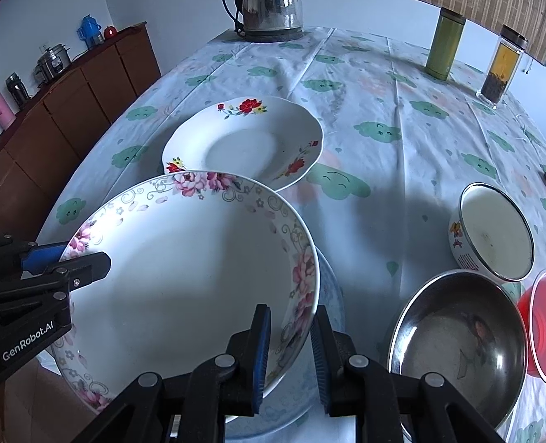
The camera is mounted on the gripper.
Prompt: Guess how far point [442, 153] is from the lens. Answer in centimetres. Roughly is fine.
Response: 28 cm

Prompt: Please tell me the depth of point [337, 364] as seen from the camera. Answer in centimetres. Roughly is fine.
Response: 7 cm

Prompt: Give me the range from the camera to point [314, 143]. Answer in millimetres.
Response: 260 mm

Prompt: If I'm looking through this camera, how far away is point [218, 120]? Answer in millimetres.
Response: 311 mm

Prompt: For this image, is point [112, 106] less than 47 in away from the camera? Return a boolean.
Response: false

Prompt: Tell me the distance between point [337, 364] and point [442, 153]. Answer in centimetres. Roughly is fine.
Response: 33 cm

